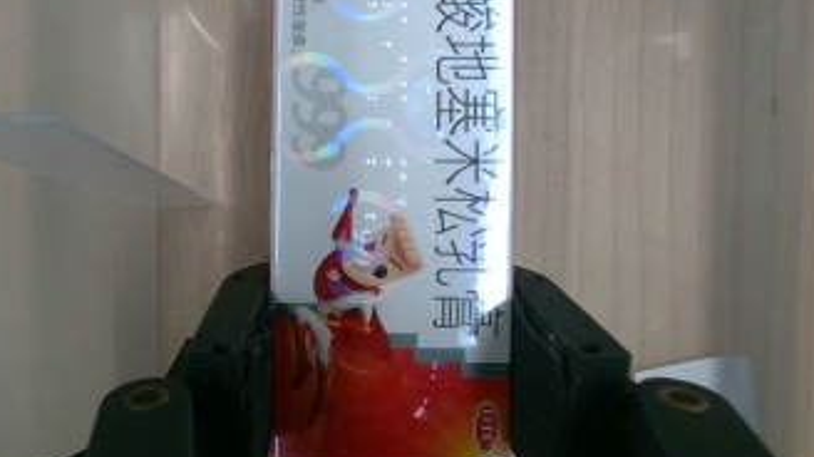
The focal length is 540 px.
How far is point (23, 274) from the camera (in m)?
0.152
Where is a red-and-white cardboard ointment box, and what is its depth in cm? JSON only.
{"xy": [393, 40], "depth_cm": 8.9}
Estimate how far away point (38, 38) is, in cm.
15.0
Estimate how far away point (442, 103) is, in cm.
8.8
